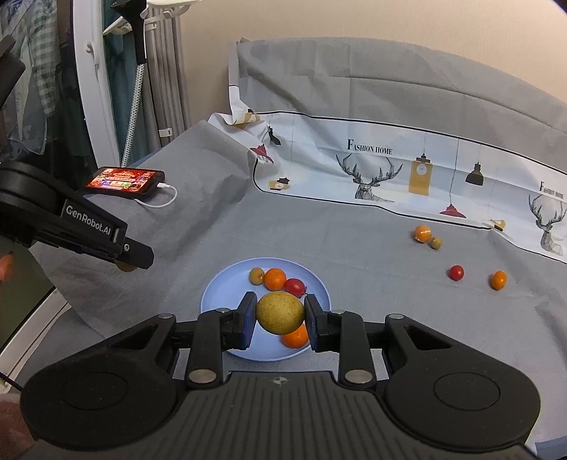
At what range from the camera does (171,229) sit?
1.418ft

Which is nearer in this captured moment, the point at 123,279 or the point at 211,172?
the point at 123,279

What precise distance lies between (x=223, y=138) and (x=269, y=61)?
32.8cm

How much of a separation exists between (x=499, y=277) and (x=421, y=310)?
21.3 centimetres

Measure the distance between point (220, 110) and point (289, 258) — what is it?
79.0 centimetres

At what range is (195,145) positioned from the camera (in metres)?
0.52

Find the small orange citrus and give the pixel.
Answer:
(296, 338)

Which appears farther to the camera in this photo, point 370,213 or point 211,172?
point 370,213

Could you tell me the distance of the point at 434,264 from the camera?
0.47 meters

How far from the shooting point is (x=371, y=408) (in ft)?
0.15

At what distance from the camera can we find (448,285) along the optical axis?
430mm

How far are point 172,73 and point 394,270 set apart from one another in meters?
1.05

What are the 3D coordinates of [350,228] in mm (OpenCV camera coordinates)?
(152, -21, 571)

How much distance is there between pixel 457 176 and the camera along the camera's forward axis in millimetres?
599

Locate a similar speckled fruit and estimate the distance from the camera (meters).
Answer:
[280,312], 0.125 meters

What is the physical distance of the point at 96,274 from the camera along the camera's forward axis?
30.0 centimetres

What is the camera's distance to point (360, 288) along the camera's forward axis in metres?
0.44

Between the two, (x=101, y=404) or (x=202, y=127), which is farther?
(x=202, y=127)

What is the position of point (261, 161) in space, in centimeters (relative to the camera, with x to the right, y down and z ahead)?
(-4.8, -18.4, 62.4)

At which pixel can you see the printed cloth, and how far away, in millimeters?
(390, 166), 669 millimeters
